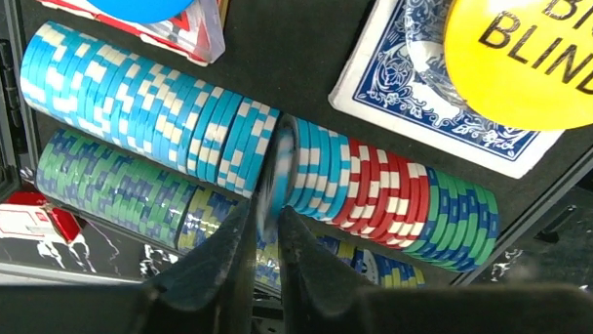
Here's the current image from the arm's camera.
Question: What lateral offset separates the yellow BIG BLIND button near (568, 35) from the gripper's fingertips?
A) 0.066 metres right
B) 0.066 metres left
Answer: A

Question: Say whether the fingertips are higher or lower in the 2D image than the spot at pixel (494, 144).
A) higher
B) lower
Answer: B

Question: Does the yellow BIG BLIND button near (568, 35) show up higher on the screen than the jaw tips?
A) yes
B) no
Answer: A

